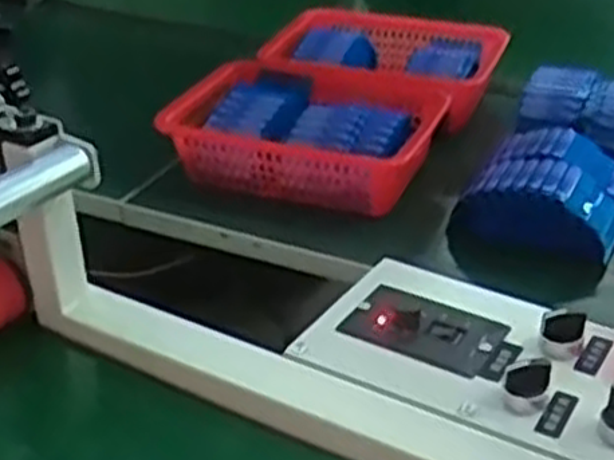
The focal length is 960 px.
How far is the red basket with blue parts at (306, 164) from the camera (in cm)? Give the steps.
Edge pixels: (155, 116), (424, 160)
Actual size ≈ 24.4 cm
Size in pixels = √((424 − 155)² + (160 − 116)²) = 273 px
Distance = focal length × actual size ÷ size in pixels = 960 × 24.4 ÷ 273 = 85.8 cm
